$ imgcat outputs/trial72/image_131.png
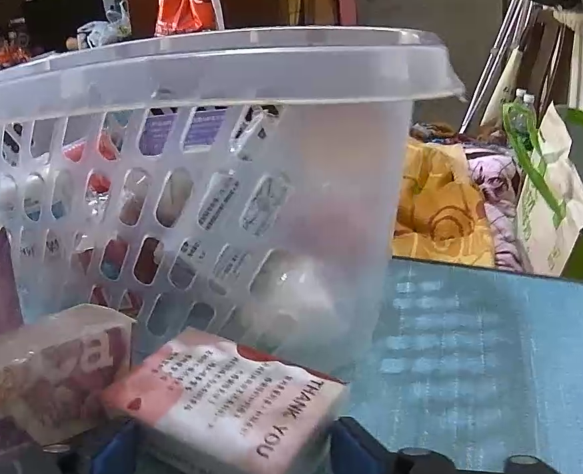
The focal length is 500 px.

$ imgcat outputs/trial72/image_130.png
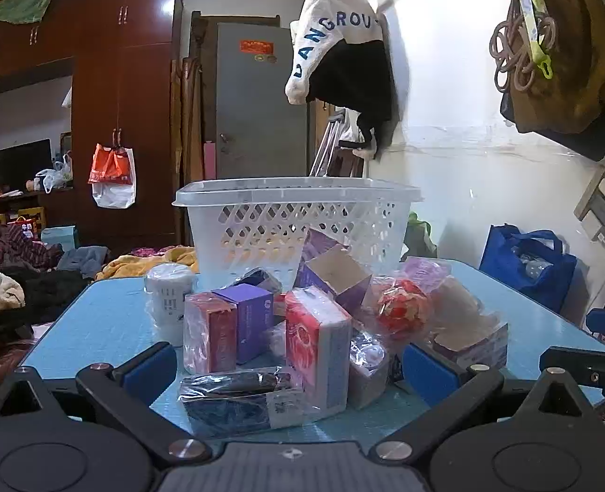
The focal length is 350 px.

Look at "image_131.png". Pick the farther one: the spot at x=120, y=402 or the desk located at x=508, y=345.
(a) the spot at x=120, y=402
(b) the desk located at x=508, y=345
b
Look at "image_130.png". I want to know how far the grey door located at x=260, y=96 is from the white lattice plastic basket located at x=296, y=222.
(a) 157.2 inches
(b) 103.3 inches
b
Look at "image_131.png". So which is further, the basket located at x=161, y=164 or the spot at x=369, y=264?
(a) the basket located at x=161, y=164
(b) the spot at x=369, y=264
b
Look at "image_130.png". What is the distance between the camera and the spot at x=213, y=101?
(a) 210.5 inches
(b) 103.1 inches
b
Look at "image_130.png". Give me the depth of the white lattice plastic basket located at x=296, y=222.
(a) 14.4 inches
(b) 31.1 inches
a
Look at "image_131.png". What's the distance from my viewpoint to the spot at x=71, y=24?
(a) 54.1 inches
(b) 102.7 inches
b
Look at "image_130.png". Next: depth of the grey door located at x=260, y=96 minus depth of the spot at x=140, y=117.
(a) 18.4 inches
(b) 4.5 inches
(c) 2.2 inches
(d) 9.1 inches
a
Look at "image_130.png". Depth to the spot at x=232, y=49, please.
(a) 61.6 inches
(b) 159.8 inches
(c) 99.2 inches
c
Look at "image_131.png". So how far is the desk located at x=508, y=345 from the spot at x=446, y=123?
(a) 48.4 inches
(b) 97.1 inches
b
